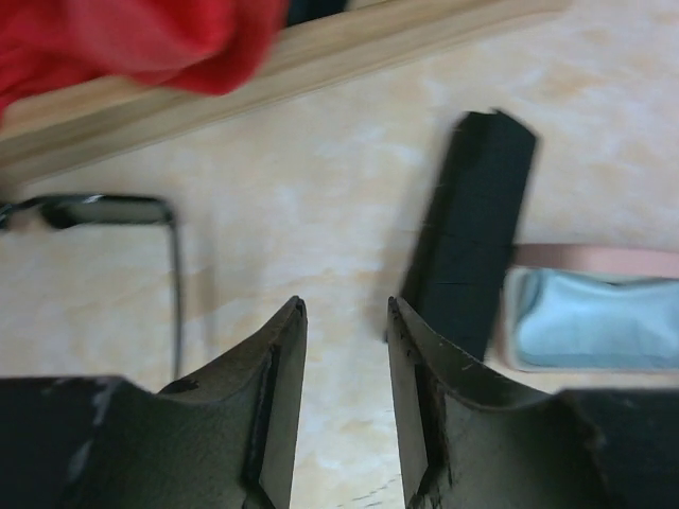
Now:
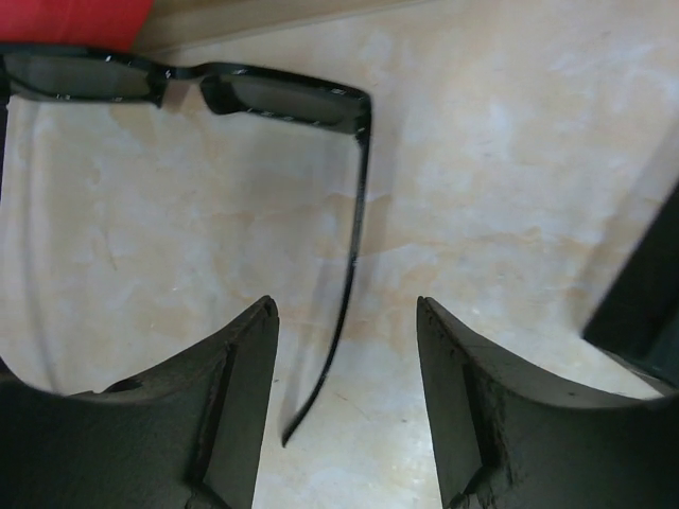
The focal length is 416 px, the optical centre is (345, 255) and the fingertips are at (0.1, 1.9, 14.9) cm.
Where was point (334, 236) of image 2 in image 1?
[171, 306]
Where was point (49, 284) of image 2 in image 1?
out of view
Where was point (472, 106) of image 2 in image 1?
[263, 190]
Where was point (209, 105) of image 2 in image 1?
[51, 223]
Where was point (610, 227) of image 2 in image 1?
[384, 256]
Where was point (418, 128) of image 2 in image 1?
[227, 212]
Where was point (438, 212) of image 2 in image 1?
[254, 271]
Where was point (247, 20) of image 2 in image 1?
[72, 160]
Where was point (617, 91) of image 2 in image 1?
[365, 162]
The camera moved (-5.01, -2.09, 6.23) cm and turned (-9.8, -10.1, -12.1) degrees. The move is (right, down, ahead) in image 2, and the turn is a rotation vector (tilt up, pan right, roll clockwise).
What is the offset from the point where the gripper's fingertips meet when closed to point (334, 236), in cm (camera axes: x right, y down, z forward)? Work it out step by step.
Same point in image 1: (171, 306)
Lens distortion: small
Without the rotation = (171, 306) rotated by (9.8, 10.1, 12.1) degrees = (253, 206)
Disparity in x = 253 - 334 = -81 px
Pixels from centre = 253 - 345 = -92 px
Depth = (focal length * move right - pixels from centre * move ahead) / disparity = (416 * (-5.01) - (-92) * 6.23) / (-81) = (-2084.16 - (-573.16)) / (-81) = -1511 / (-81) = 18.7 cm
Right of the camera = (x - centre x) * depth / focal length = (334 - 345) * 18.7 / 416 = -0.5 cm
Down from the camera = (y - centre y) * depth / focal length = (236 - 255) * 18.7 / 416 = -0.9 cm
From the fingertips = (right, down, depth) - fingertips = (-0.5, -0.9, 18.7) - (0.1, 1.9, 14.9) = (-0.6, -2.8, 3.8) cm
Between the fingers? no
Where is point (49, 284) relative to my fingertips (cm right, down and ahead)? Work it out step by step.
Same point in image 1: out of view, so can't triangulate
Estimated depth ≈ 18.0 cm
Right of the camera ≈ -13.0 cm
Down from the camera ≈ 1.3 cm
From the fingertips = (right, down, depth) - fingertips = (-13.0, 1.3, 18.0) - (0.1, 1.9, 14.9) = (-13.1, -0.6, 3.1) cm
Between the fingers? no
